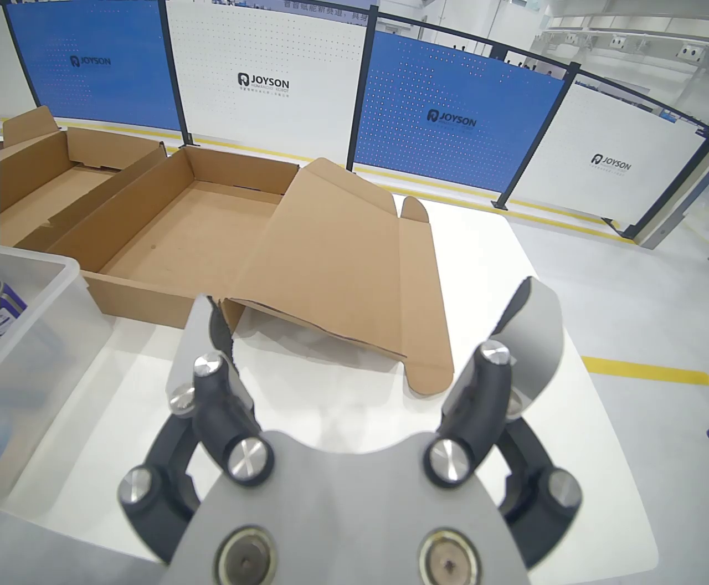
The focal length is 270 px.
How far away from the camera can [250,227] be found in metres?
0.432

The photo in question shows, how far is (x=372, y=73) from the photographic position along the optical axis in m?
1.907

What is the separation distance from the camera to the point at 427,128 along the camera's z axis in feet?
7.048

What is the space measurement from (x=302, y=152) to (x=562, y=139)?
2185 mm

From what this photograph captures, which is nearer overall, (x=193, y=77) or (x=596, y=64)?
(x=193, y=77)

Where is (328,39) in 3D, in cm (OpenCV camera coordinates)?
(-17.8, -170.8, 178.2)

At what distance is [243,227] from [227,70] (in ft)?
7.595

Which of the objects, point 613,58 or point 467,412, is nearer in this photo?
point 467,412

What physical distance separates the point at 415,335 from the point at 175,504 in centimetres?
30.3

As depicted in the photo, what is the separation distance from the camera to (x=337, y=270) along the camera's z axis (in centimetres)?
33.9

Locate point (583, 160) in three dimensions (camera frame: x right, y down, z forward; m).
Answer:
(1.958, -1.030, 2.138)

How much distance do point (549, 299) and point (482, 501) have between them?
0.203ft

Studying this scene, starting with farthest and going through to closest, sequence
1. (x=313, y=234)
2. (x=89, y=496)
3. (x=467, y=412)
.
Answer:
(x=313, y=234) > (x=89, y=496) > (x=467, y=412)

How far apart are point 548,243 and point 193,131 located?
10.605 feet

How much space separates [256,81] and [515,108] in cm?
202.2

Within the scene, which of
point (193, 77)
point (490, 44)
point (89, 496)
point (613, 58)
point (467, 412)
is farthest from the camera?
point (613, 58)

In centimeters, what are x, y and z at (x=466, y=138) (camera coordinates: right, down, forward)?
(94.4, -119.2, 216.5)

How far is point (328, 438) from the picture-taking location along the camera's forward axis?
248mm

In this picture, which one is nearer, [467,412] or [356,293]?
[467,412]

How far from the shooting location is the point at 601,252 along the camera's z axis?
2.191 metres

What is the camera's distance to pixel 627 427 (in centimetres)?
113.8

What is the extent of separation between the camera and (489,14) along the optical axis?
2148mm

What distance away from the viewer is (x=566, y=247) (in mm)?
2141
